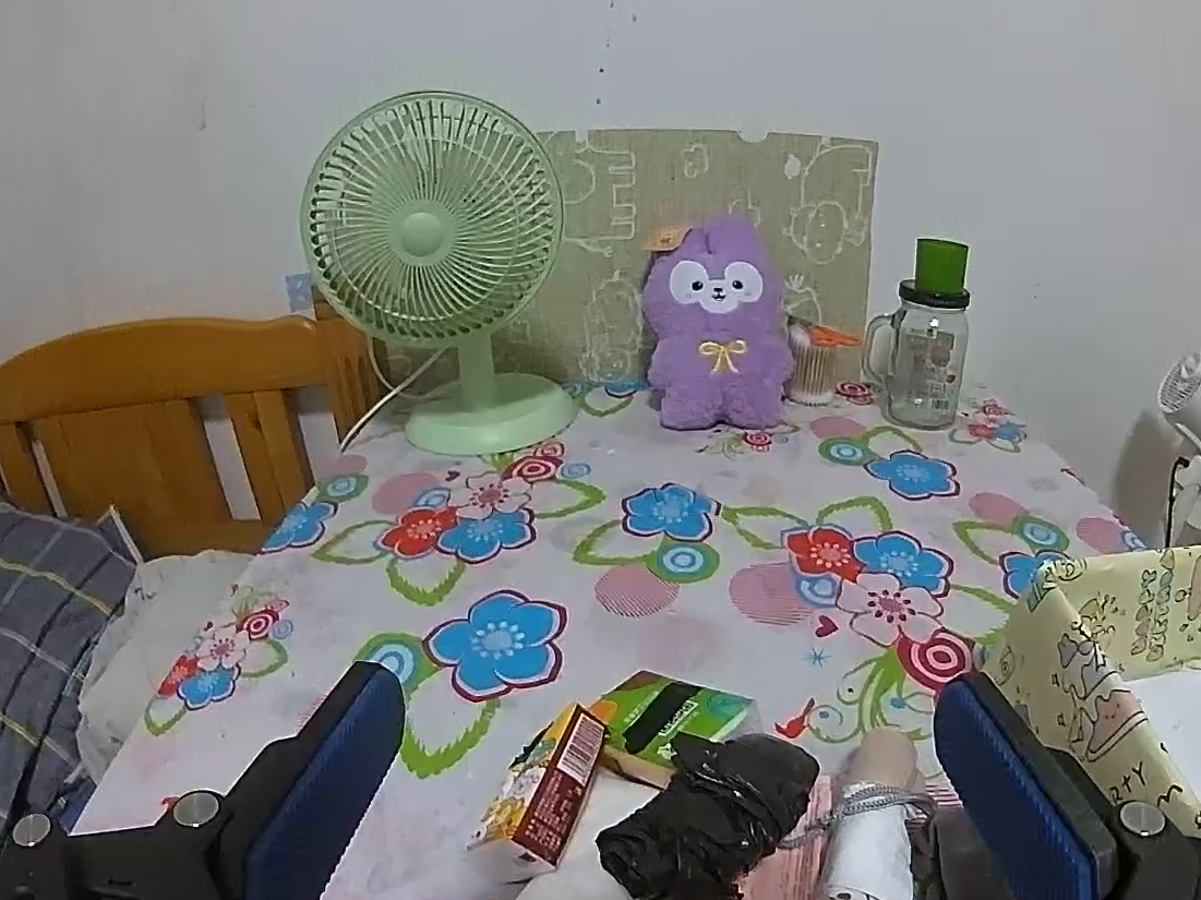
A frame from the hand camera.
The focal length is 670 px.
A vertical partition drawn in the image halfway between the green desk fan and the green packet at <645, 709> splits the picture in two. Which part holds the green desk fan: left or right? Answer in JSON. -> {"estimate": "left"}
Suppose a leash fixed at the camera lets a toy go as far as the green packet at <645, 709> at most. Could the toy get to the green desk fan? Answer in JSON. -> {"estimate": "no"}
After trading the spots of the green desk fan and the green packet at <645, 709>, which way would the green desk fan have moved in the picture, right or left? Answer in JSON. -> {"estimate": "right"}
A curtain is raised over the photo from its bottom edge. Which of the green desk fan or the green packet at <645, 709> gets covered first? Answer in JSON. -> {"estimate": "the green packet"}
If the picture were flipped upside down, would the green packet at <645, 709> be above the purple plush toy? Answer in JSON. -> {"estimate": "yes"}
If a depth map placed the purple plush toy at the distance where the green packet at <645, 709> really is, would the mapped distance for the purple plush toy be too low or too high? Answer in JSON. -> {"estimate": "too low"}
